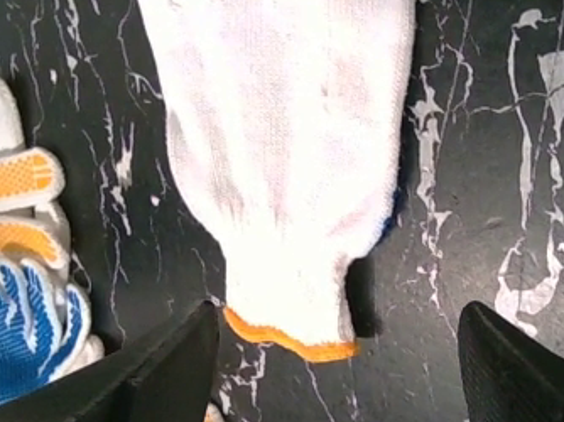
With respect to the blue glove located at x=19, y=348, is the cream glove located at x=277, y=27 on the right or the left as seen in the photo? right
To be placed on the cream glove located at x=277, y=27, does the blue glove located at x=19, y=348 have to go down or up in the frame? up
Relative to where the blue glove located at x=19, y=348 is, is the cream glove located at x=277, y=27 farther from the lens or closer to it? closer
